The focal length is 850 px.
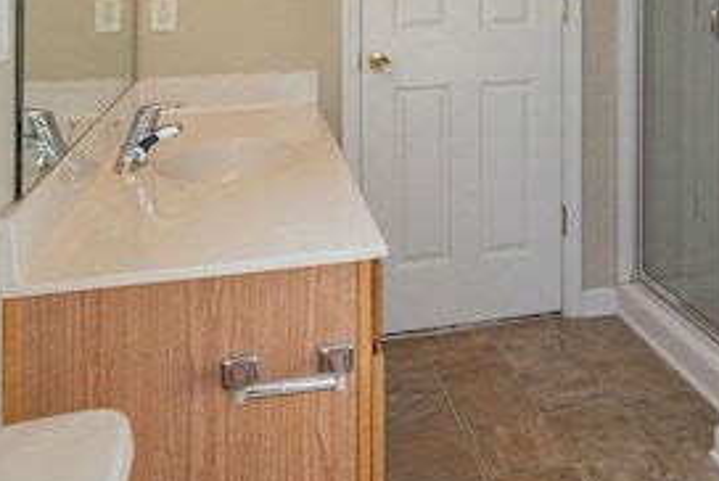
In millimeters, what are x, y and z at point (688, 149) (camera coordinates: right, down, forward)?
(1079, -294, 2643)

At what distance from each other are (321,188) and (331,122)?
46.4 inches

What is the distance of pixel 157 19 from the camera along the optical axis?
2.67 m

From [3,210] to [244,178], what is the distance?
2.05 ft

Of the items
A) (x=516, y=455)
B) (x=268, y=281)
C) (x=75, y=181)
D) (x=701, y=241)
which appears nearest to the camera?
(x=268, y=281)

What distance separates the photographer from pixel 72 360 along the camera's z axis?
4.28ft

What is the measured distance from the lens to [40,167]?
141cm

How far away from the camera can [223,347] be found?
4.32 ft

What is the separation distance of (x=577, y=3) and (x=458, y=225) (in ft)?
2.90

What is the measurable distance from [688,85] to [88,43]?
1.79m

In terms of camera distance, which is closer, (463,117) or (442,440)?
(442,440)

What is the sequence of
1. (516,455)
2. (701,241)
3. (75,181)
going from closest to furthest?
1. (75,181)
2. (516,455)
3. (701,241)

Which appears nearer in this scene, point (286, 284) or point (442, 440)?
point (286, 284)

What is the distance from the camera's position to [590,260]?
302cm

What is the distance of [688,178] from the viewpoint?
8.75 feet

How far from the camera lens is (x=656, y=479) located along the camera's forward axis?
6.66 ft

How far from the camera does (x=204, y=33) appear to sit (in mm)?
2706

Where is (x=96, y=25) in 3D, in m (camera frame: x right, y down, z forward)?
(-0.58, -0.49, 1.97)

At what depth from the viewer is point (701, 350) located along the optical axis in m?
2.45

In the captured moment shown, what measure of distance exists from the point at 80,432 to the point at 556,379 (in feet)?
6.02

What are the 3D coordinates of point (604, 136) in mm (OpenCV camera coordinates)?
(878, -372, 2934)

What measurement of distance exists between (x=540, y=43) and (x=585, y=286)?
0.89 metres

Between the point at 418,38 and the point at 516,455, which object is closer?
the point at 516,455
